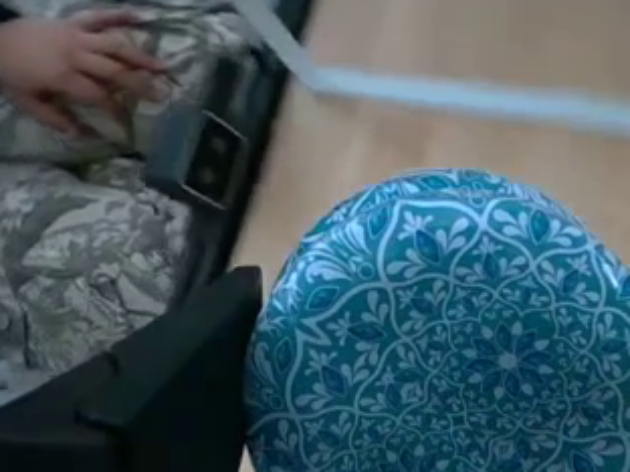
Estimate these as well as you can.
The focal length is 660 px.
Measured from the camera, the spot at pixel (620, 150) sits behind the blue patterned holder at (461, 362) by 22.1 cm.
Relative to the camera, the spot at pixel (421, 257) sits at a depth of 8.2 cm.
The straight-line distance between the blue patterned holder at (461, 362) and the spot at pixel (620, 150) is 26.4 cm.
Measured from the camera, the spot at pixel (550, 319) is 8.1 cm away.
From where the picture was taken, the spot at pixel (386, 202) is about 8.6 cm away.
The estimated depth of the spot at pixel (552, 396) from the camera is 8.2 cm.
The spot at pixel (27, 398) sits 6.9 cm from the camera.
